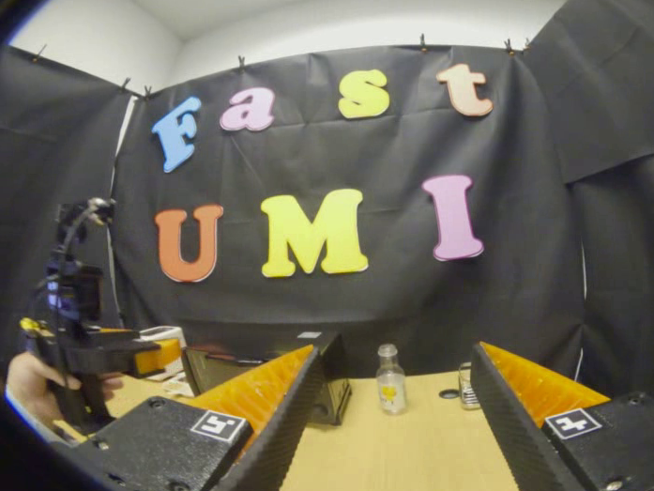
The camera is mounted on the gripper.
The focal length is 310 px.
Query: distance from camera to the spot at <404, 204> in mm? Return JSON.
Result: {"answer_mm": 908}
Query: distance from camera to the spot at <321, 413> in mm? Return JSON.
Result: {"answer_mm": 532}
Query: distance from camera to the spot at <648, 194> in mm? Return JSON.
Result: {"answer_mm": 424}
Query: distance from camera to the spot at <424, 281> in mm? Return JSON.
Result: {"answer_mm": 875}
Query: distance from camera to the spot at <412, 404> in mm? Return JSON.
Result: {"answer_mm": 616}
Query: distance from camera to the spot at <557, 218> in mm? Return JSON.
Result: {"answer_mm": 772}
Query: Please tell me the depth of the spot at <385, 360> as seen from the camera. Use mm. Return JSON.
Result: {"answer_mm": 602}
